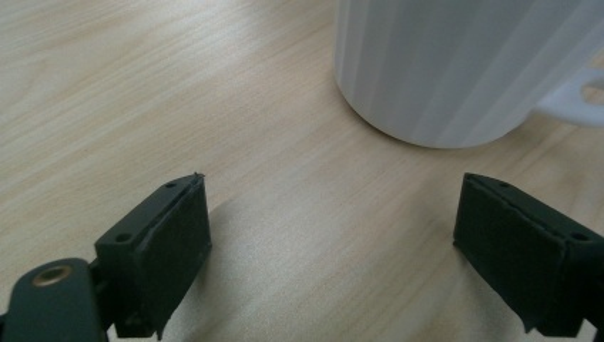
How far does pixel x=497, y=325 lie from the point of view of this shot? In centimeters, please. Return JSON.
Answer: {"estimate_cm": 9.2}
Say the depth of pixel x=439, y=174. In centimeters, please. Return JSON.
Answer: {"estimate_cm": 11.5}
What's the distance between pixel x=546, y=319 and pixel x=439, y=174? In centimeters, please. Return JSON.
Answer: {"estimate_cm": 6.0}
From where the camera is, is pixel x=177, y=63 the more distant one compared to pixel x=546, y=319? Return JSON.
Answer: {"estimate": true}
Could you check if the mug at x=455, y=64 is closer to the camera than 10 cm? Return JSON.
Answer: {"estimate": true}
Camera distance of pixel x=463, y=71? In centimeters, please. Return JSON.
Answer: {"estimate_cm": 8.1}
